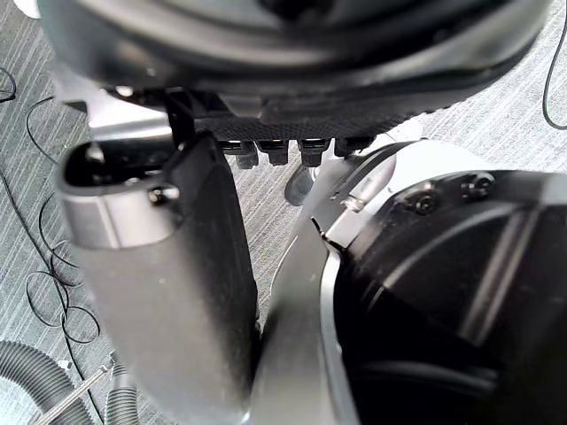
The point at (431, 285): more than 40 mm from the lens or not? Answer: yes
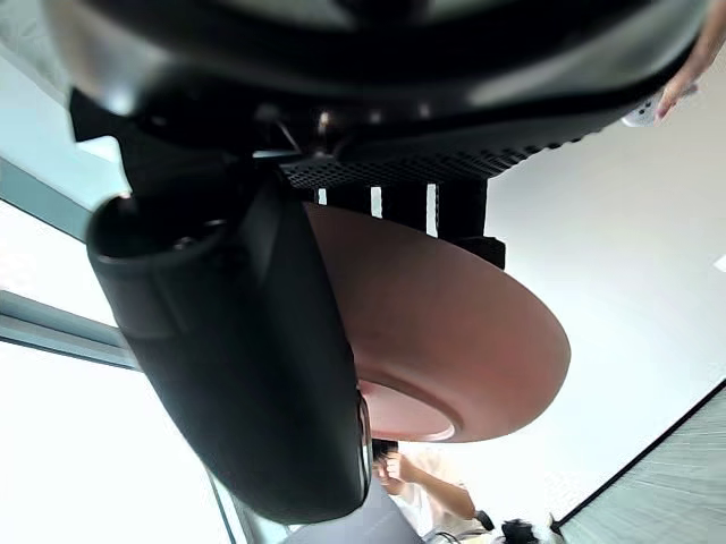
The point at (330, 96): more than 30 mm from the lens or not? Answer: yes
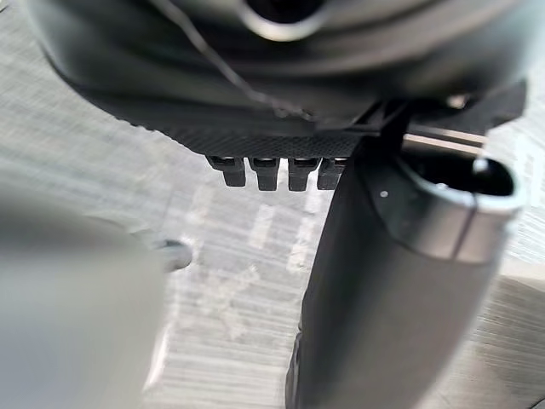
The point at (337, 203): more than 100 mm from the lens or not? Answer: no
